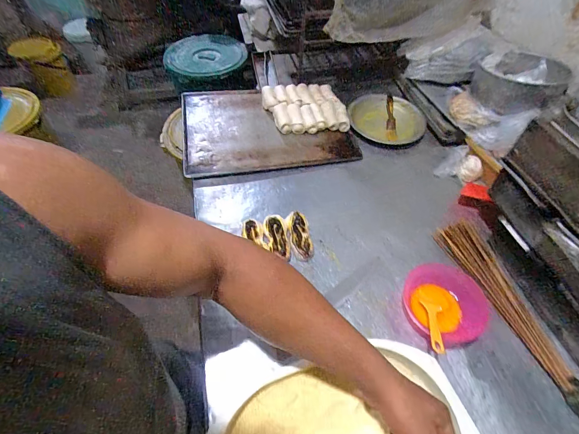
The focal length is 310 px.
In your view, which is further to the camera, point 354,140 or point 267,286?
point 354,140

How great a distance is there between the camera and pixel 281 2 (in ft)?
3.427

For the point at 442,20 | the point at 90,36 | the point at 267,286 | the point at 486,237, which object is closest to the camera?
the point at 267,286

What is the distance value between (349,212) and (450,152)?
0.328 meters

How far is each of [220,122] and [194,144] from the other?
0.112 m

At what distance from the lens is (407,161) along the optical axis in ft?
2.636

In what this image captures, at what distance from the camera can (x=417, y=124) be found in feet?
2.798

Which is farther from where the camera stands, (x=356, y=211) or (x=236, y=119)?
(x=236, y=119)

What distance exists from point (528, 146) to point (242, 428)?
601 mm

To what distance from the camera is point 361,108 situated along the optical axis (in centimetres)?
88.9

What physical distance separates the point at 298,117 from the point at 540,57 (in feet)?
2.036

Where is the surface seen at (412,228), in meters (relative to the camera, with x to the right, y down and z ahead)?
(0.272, 0.026, 0.678)

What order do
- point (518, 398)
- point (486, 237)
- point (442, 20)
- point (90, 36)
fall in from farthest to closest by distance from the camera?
point (90, 36)
point (442, 20)
point (486, 237)
point (518, 398)

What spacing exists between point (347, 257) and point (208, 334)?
30.5 centimetres

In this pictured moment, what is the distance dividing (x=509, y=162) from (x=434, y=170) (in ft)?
0.883

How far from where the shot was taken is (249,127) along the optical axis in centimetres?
85.6

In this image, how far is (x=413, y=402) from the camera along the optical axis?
1.157 feet

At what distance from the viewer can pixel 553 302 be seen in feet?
1.762

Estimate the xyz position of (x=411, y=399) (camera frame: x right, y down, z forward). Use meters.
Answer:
(0.141, 0.210, 0.354)

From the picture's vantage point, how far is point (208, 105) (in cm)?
88.8

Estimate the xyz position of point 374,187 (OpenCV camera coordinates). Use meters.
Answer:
(0.210, -0.074, 0.759)

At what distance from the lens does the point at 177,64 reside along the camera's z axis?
1732 millimetres
